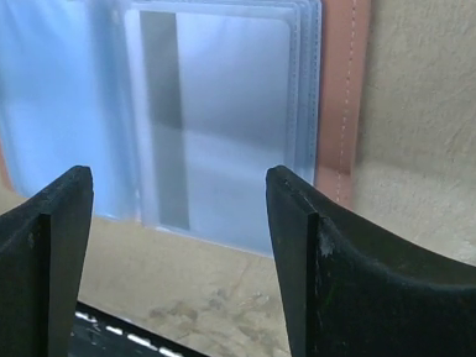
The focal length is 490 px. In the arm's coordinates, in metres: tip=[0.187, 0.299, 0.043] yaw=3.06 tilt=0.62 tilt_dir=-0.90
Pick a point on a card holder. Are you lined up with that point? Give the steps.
Card holder: at (181, 93)
Where the gripper would land if lowered straight down: (210, 142)
Error right in the picture ≈ -0.010 m
Error up in the picture ≈ 0.017 m
Picture right, in the arm's axes = (cos(yaw), sin(yaw)) = (cos(3.06), sin(3.06)) = (-0.997, 0.082)
Picture up, in the arm's axes = (-sin(yaw), cos(yaw)) = (-0.082, -0.997)
Move = error right * picture right + error up * picture up = -0.010 * (-0.997, 0.082) + 0.017 * (-0.082, -0.997) = (0.009, -0.018) m
Target = tip + move = (0.187, 0.299) + (0.009, -0.018) = (0.196, 0.281) m
Length of the move = sqrt(0.009^2 + (-0.018)^2) = 0.02012 m
Lined up (within 0.02 m)? 0.02012 >= 0.02, so no
